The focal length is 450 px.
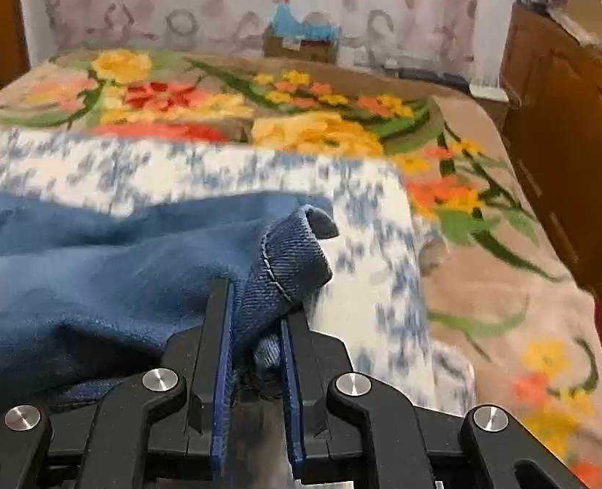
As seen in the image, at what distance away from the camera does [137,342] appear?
11.1 centimetres

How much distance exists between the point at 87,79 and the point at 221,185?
3.516 ft

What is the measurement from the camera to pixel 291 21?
1856mm

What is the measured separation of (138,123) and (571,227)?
1454mm

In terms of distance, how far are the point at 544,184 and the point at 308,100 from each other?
1067 mm

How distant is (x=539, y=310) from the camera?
67.1cm

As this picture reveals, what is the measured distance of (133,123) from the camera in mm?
1039

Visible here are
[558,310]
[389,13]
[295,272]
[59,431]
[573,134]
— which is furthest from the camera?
[389,13]

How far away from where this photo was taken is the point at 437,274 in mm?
720

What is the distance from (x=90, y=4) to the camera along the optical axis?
1842 mm

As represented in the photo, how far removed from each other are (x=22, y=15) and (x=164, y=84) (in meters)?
1.453

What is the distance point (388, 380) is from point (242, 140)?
0.827 m

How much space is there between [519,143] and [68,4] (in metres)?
2.333

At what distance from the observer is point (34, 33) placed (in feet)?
6.355

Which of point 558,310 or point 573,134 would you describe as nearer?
point 558,310

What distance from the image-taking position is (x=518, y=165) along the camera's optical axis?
1.865m

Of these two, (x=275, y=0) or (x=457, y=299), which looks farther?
(x=275, y=0)

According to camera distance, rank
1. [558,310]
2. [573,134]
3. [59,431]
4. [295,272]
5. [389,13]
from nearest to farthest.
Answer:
[59,431] → [295,272] → [558,310] → [573,134] → [389,13]

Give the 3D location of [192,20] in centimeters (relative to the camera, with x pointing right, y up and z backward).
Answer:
(-50.8, 106.8, -191.5)

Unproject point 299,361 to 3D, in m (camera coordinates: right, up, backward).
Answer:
(0.000, -0.024, -0.091)

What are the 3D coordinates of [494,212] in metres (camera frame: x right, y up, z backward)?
(0.401, 0.055, -0.869)

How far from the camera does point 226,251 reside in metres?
0.128

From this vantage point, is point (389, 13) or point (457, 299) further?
point (389, 13)
